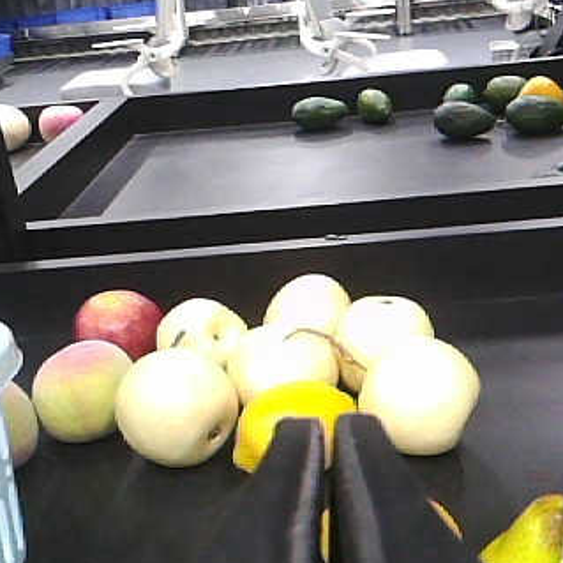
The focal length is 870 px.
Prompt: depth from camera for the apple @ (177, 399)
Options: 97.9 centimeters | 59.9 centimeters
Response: 59.9 centimeters

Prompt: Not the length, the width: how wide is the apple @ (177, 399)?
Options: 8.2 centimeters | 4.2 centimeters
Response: 8.2 centimeters

